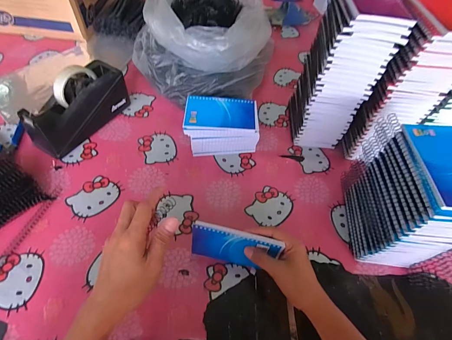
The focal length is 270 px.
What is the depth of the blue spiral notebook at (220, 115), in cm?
52.1
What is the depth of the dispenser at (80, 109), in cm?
54.0
